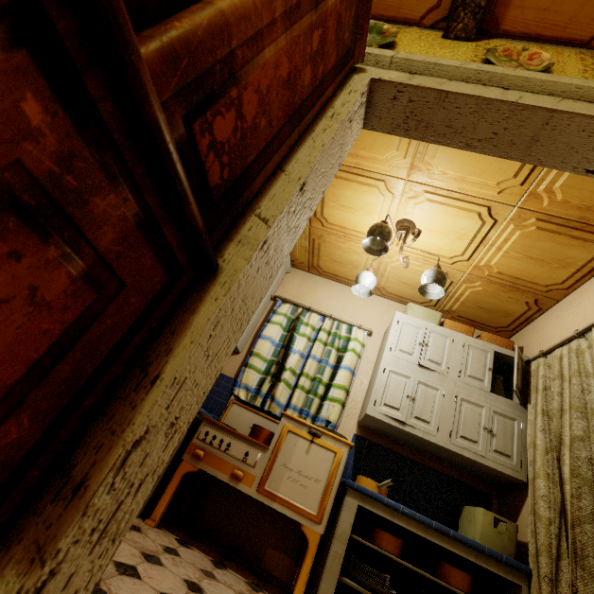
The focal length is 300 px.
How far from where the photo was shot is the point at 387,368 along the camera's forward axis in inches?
112

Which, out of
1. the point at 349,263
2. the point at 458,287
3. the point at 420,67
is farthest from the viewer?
the point at 349,263

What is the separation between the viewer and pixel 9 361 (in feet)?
1.27

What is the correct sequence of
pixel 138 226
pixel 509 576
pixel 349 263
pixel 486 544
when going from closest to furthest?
pixel 138 226
pixel 509 576
pixel 486 544
pixel 349 263

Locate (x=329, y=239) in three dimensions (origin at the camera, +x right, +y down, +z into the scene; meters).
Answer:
(0.37, -0.64, 3.41)

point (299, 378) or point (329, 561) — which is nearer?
point (329, 561)

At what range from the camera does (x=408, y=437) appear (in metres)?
2.68

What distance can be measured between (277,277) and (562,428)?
291cm

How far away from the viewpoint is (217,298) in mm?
707

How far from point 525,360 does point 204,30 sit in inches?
137

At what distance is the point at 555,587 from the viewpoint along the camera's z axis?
173 cm

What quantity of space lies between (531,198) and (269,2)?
2.36m

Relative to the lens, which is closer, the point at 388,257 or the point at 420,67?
the point at 420,67

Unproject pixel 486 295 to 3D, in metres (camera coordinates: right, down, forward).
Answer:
(1.95, -0.01, 3.12)

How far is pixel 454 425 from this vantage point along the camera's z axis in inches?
101

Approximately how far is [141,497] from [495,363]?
342 cm

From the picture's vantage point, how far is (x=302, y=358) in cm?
339

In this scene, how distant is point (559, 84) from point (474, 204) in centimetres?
129

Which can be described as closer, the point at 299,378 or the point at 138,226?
the point at 138,226

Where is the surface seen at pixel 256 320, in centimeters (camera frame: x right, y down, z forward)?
(-48, 28, 360)

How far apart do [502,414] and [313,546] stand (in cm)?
188

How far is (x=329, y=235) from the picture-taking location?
11.0ft

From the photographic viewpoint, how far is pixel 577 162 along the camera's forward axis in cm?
126
